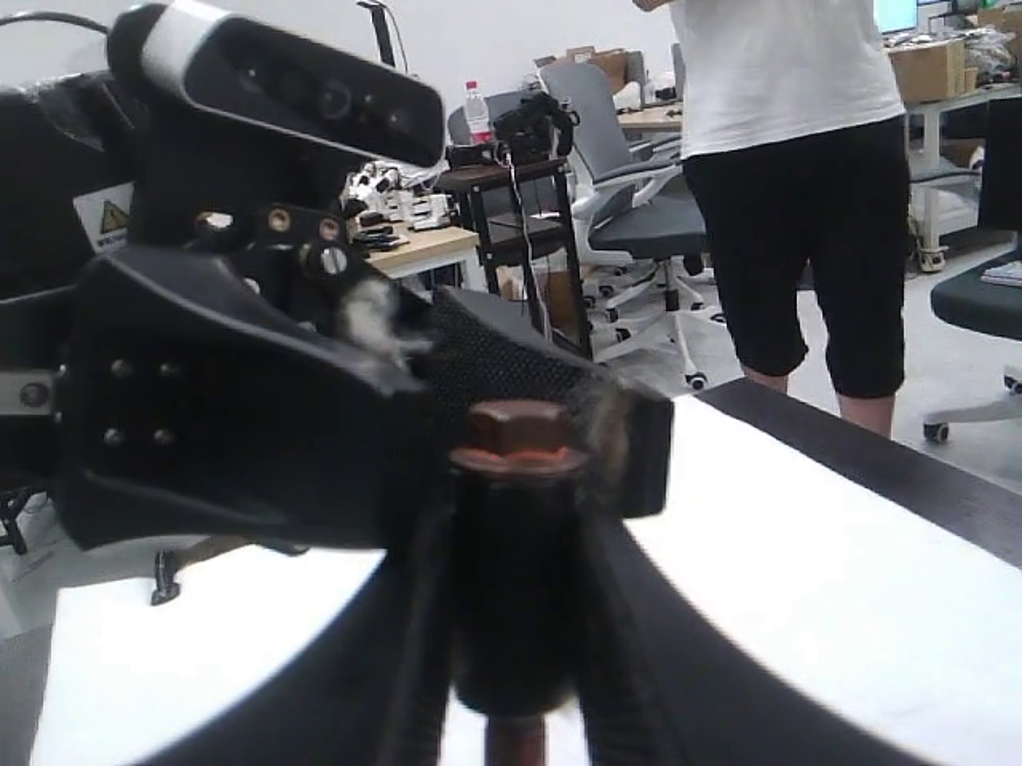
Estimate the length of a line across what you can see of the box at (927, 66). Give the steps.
Physical size ≈ 20.2 cm
Edge pixels: (925, 43), (932, 102)
Apparent size = √((932 − 925)² + (102 − 43)²) = 59 px
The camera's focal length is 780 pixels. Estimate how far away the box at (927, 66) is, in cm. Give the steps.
Depth = focal length × physical size ÷ apparent size = 780 × 20.2 ÷ 59 = 267.1 cm
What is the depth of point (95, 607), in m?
0.634
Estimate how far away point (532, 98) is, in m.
1.954
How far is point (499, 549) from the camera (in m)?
0.104
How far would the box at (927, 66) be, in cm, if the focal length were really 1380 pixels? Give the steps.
Depth = focal length × physical size ÷ apparent size = 1380 × 20.2 ÷ 59 = 472.5 cm
